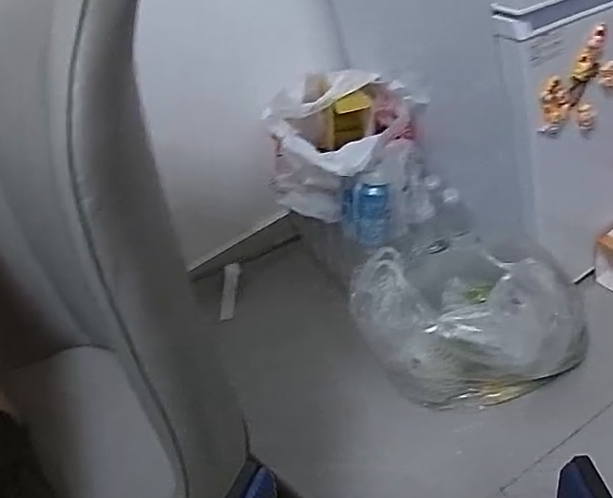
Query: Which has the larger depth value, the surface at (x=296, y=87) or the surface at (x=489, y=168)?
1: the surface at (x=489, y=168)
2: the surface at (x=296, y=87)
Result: 2
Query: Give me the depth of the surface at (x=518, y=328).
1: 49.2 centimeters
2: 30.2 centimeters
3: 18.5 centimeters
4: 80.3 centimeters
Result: 4
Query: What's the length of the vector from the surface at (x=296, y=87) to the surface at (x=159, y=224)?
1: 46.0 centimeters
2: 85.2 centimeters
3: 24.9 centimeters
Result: 2
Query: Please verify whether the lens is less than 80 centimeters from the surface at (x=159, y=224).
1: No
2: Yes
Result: 2
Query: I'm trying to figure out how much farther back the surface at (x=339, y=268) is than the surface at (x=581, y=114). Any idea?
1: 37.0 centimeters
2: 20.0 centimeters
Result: 1
